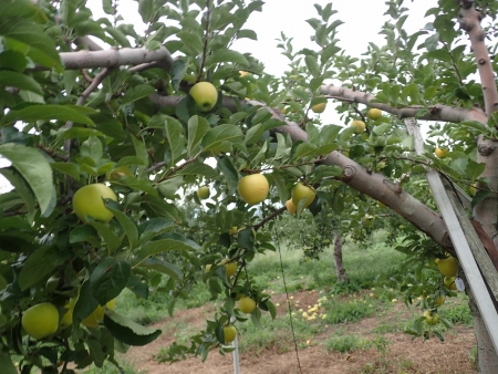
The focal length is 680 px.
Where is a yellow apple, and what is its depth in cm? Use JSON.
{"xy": [93, 203], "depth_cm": 135.4}
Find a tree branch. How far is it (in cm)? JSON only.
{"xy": [116, 59], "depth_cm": 153.9}
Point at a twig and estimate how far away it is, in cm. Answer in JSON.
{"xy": [83, 100], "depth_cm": 151.2}
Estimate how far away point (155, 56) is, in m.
1.61
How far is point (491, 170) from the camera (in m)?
1.95
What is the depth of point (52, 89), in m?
1.66
